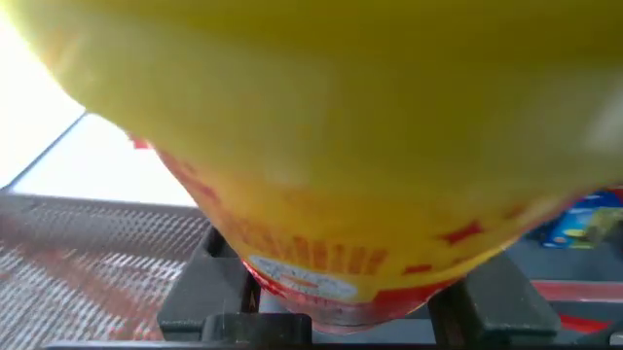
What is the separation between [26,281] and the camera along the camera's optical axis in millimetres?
392

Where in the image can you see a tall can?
(331, 146)

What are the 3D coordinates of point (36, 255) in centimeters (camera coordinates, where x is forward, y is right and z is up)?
(41.1, -35.8, -10.3)

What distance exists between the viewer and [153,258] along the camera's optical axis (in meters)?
0.40

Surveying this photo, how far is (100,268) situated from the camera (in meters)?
0.40

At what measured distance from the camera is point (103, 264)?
0.40 meters

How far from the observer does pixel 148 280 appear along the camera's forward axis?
38.4 centimetres

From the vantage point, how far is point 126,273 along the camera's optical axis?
15.34 inches

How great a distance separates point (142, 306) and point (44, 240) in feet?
0.60

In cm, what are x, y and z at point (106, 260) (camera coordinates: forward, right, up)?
(40.2, -26.0, -10.7)

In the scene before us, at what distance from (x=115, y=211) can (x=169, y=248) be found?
0.291 feet

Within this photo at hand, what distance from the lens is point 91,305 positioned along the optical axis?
14.50 inches

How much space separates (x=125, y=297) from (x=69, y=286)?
0.08 meters

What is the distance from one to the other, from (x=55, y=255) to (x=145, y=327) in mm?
172

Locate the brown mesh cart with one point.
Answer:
(88,258)

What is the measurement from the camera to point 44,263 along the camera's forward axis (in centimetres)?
40.3
